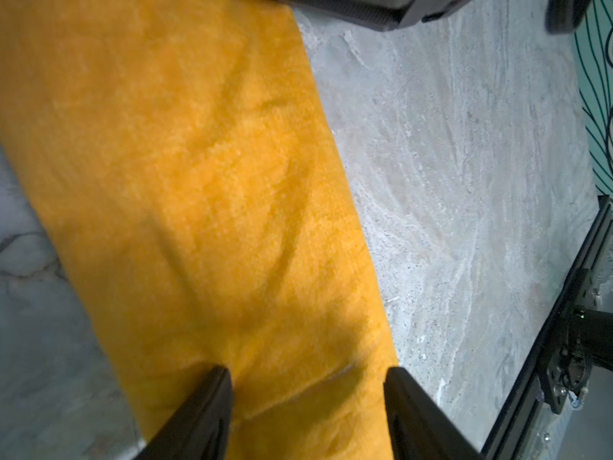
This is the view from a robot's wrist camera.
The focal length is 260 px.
- hand move to the pillowcase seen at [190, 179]: left 0.043 m, up 0.061 m, forward 0.028 m
